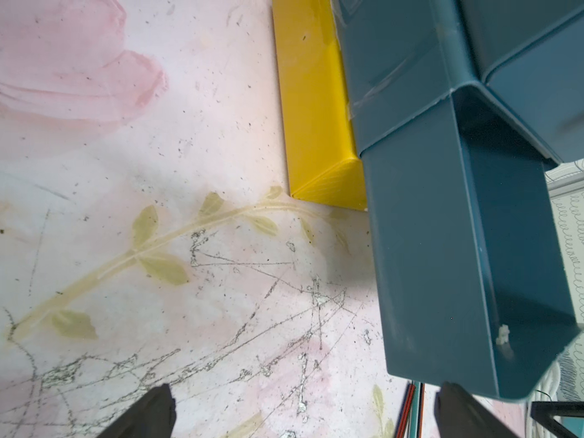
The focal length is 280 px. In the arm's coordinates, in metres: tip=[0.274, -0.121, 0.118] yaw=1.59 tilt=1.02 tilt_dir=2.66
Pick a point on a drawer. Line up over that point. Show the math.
Drawer: at (430, 259)
Spot straight below the gripper: (203, 385)
Gap right in the picture ≈ 0.070 m
Gap up in the picture ≈ 0.058 m
Picture right, in the arm's axes = (cos(yaw), sin(yaw)) = (cos(1.59), sin(1.59)) = (-0.019, 1.000)
Picture up, in the arm's axes = (-sin(yaw), cos(yaw)) = (-1.000, -0.019)
Move = gap right · picture right + gap up · picture up = 0.070 · (-0.019, 1.000) + 0.058 · (-1.000, -0.019) = (-0.059, 0.069) m
Target = tip + move = (0.274, -0.121) + (-0.059, 0.069) = (0.215, -0.052) m
Length of the move = √((-0.059)² + 0.069²) = 0.091 m
Lined up already (within 0.02 m)? 0.091 ≥ 0.02, so no
